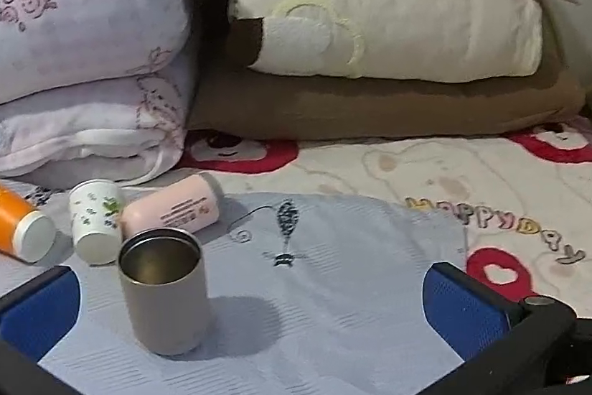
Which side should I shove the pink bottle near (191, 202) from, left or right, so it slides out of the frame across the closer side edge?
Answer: right
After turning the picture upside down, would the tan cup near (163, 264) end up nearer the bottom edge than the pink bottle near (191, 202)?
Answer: no
